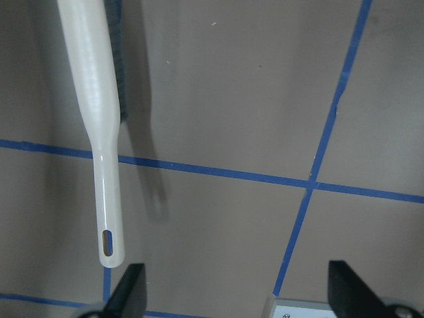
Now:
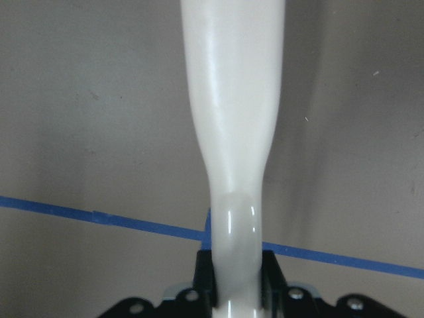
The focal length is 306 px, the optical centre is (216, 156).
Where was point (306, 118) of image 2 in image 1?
[166, 63]
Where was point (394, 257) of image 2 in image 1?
[251, 167]
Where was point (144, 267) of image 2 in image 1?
[67, 183]
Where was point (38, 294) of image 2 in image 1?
out of view
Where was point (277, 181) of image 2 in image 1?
[153, 112]
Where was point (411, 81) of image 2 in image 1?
[239, 30]
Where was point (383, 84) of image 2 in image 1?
[219, 33]
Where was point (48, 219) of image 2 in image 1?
out of view
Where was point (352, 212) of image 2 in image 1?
[213, 134]
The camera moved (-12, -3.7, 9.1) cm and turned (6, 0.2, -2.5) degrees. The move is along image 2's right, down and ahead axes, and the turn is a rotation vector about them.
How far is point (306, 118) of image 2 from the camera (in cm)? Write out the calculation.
Match in image 1: (166, 63)
Lens distortion: small
Without the rotation = (166, 63) rotated by (-6, -0.2, 2.5) degrees = (170, 95)
Shift in x = 170 − 306 = -136 px
Pixels from centre = 170 − 216 = -46 px
Depth = (focal length × move right − pixels from centre × move ahead) / shift = (306 × (-12) − (-46) × 9.1) / (-136) = (-3672 − (-418.6)) / (-136) = -3253.4 / (-136) = 23.9 cm
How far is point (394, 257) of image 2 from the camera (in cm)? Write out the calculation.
Match in image 1: (251, 167)
Lens distortion: small
Without the rotation = (251, 167) rotated by (-6, -0.2, 2.5) degrees = (249, 201)
Shift in x = 249 − 394 = -145 px
Pixels from centre = 249 − 216 = 33 px
Depth = (focal length × move right − pixels from centre × move ahead) / shift = (306 × (-12) − 33 × 9.1) / (-145) = (-3672 − 300.3) / (-145) = -3972.3 / (-145) = 27.4 cm
